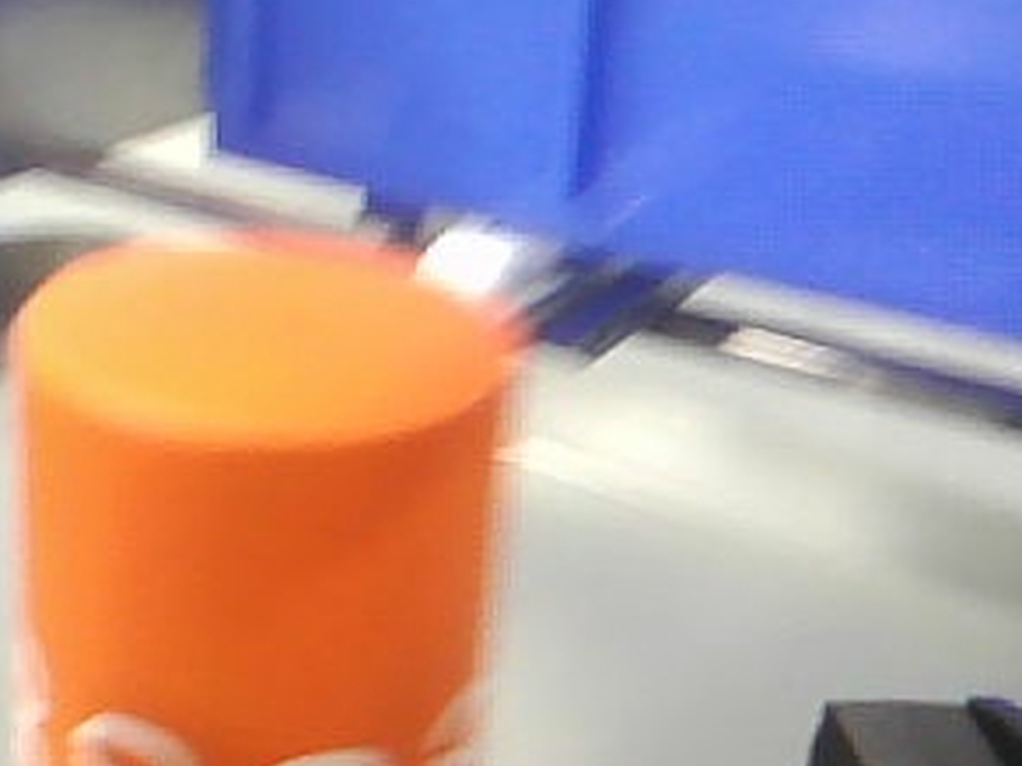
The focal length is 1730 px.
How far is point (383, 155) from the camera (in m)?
0.47
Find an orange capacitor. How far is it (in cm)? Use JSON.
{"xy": [257, 701], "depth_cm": 14.8}
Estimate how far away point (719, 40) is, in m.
0.40
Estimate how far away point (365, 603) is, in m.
0.15
